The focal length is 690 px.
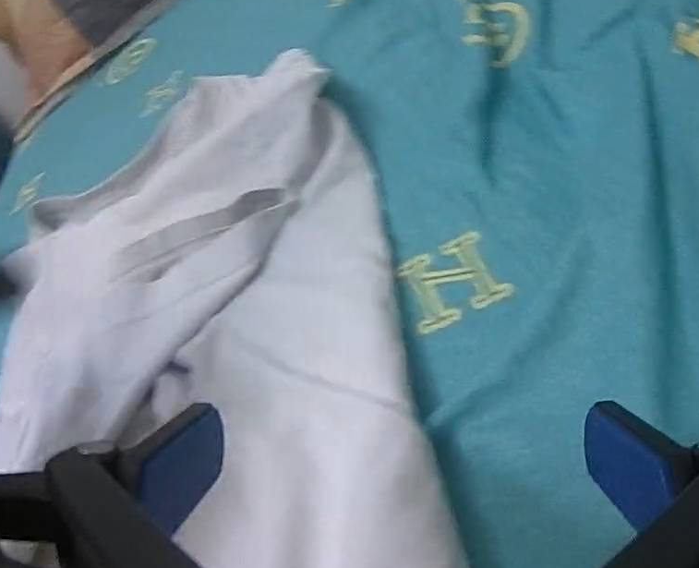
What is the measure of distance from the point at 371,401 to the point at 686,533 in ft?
0.61

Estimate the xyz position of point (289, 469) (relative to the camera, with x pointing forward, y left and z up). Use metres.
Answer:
(0.257, 0.024, -0.071)

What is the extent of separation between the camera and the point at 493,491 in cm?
22.9

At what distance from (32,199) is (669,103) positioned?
2.060 feet

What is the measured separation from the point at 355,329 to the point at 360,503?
0.08 m

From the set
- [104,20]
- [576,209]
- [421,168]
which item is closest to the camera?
[576,209]

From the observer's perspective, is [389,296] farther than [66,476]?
Yes

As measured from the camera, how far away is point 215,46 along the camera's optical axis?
636mm

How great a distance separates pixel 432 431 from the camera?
253 millimetres

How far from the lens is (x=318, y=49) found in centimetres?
51.5

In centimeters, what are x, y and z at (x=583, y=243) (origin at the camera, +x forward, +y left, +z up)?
(27.5, -9.7, 1.7)

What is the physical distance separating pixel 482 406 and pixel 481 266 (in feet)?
0.24

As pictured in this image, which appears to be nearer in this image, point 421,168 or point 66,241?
point 421,168

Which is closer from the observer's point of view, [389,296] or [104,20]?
[389,296]

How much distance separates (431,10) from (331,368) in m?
0.32

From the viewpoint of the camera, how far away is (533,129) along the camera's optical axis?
1.147 ft

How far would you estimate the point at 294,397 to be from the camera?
0.28 m

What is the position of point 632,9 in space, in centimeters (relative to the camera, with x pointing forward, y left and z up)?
(34.9, -16.0, 15.7)

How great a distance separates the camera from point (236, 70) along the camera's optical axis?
0.57 m

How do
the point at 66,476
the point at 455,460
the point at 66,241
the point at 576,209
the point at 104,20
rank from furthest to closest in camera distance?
the point at 104,20, the point at 66,241, the point at 576,209, the point at 455,460, the point at 66,476

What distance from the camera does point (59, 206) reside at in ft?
1.75

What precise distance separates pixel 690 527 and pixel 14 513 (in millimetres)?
89

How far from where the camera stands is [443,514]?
214 mm
